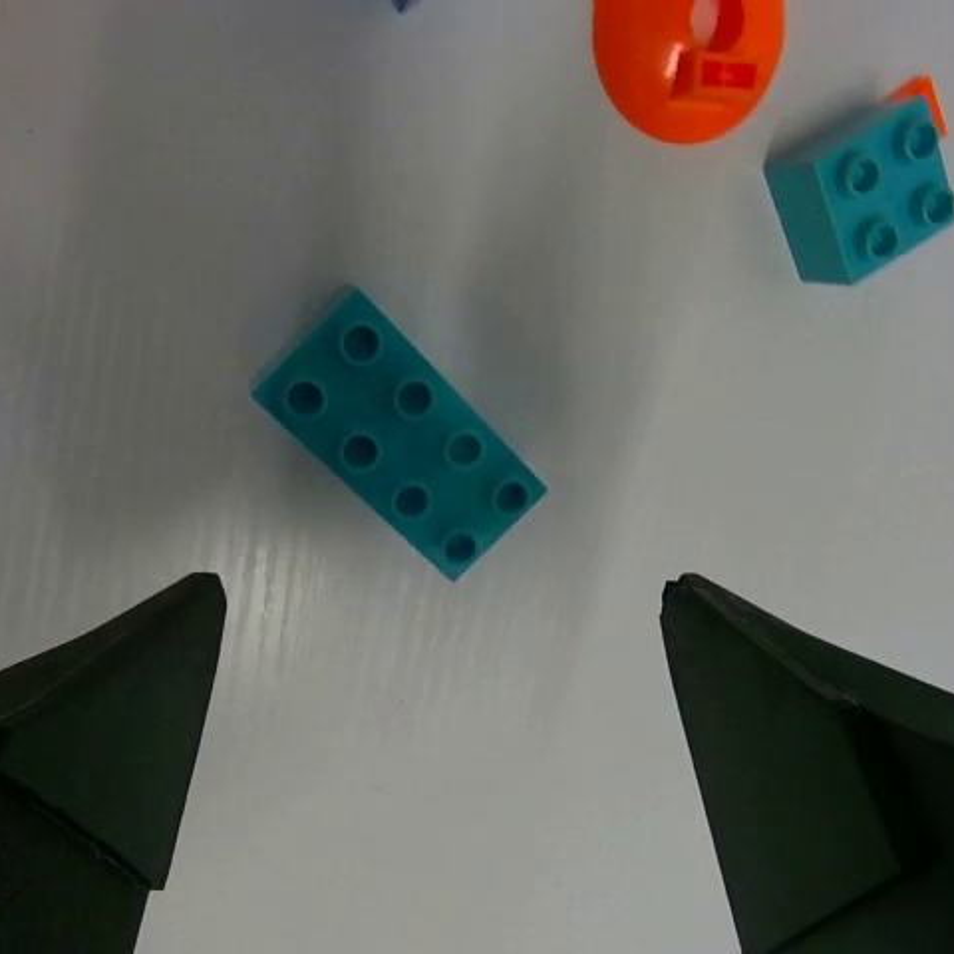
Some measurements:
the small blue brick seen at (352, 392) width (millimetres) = 30
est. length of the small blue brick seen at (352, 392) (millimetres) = 63
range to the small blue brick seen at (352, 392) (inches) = 6
